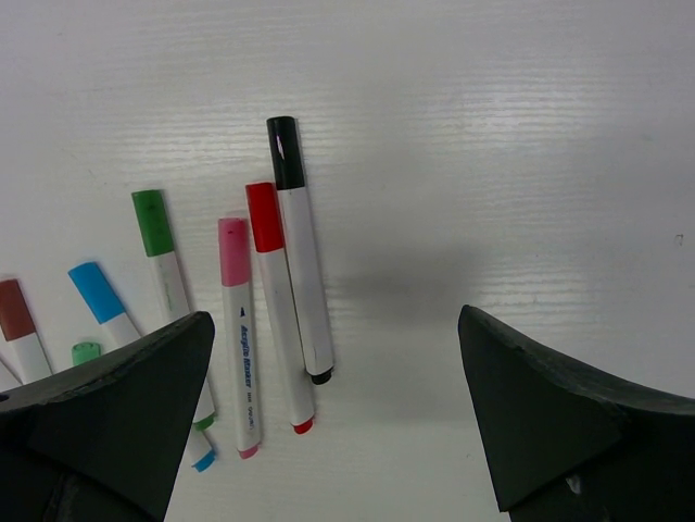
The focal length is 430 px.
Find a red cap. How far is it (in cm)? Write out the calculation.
Pixel: (262, 195)
Edge pixels: (259, 183), (270, 250)
Span in the image = √((270 − 259)² + (250 − 183)²) = 68 px
Real span ≈ 3.0 cm
Distance from the camera = focal length × real span ÷ span in the image = 430 × 3.0 ÷ 68 = 19.0 cm
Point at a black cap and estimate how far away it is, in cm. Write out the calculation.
Pixel: (283, 136)
Edge pixels: (280, 116), (291, 188)
Span in the image = √((291 − 280)² + (188 − 116)²) = 73 px
Real span ≈ 3.1 cm
Distance from the camera = focal length × real span ÷ span in the image = 430 × 3.1 ÷ 73 = 18.3 cm
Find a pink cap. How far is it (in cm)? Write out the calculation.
Pixel: (235, 255)
Edge pixels: (232, 217), (236, 283)
Span in the image = √((236 − 232)² + (283 − 217)²) = 66 px
Real span ≈ 3.1 cm
Distance from the camera = focal length × real span ÷ span in the image = 430 × 3.1 ÷ 66 = 20.2 cm
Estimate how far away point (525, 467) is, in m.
0.10
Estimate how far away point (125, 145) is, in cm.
19.8
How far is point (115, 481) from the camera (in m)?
0.09
